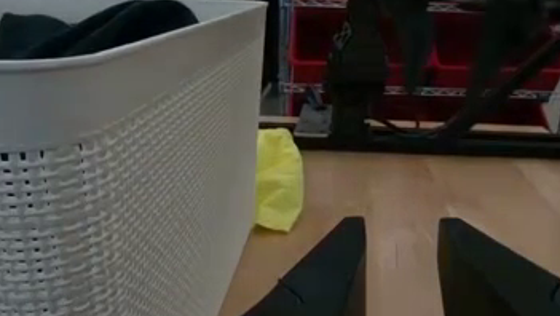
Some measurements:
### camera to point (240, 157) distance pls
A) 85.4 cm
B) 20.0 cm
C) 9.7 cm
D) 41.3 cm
D

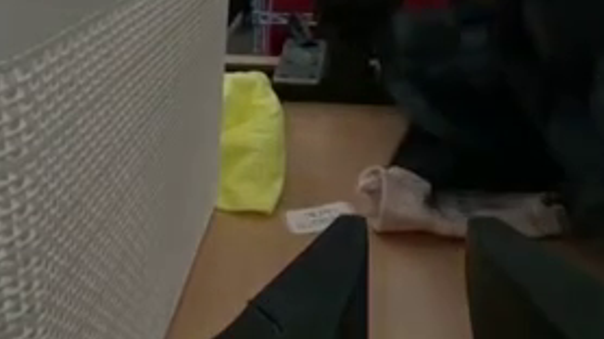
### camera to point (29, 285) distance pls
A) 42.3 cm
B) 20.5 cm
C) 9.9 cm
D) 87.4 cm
B

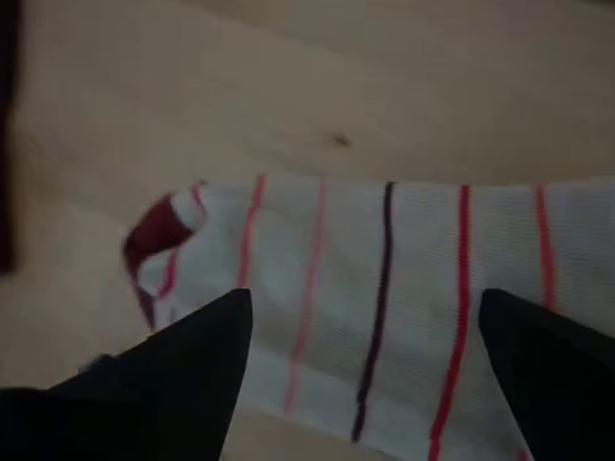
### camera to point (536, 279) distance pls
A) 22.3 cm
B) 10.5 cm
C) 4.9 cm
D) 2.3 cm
B

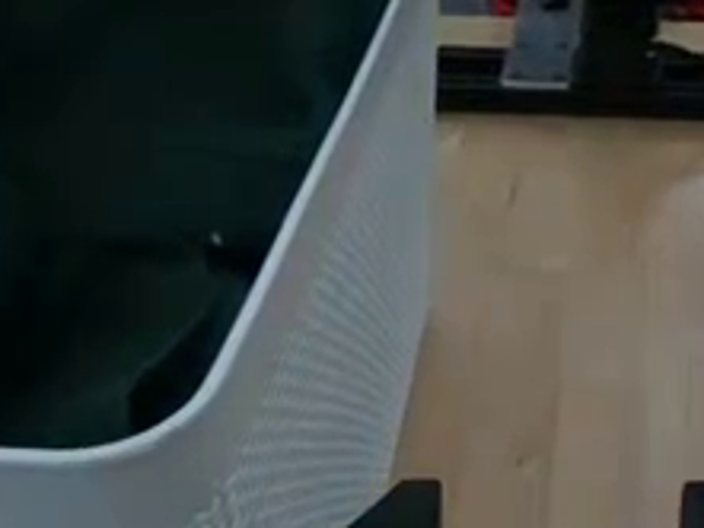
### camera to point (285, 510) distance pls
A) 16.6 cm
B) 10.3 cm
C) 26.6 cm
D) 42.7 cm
C

